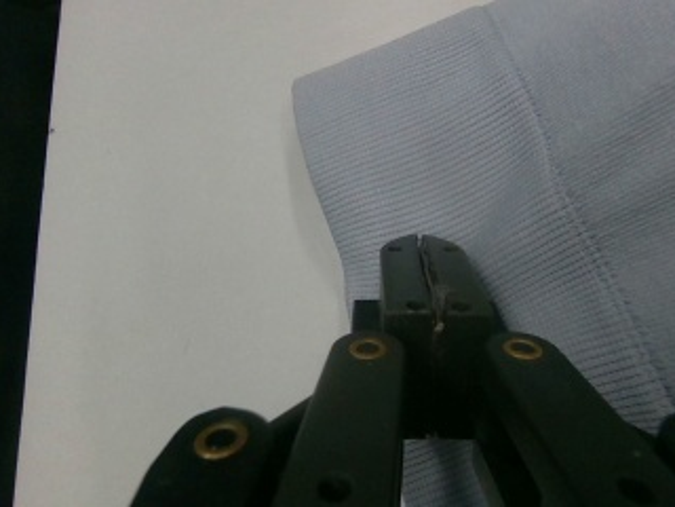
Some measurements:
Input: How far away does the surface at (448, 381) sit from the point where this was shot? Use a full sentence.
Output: The depth of the surface at (448, 381) is 7.9 cm.
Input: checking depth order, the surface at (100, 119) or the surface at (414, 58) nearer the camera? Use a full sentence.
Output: Out of the surface at (100, 119) and the surface at (414, 58), closest to the camera is the surface at (414, 58).
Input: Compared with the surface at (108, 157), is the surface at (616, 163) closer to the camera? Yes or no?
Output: yes
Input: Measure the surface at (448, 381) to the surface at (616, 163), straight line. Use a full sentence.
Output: As the crow flies, the surface at (448, 381) to the surface at (616, 163) is 5.4 cm.
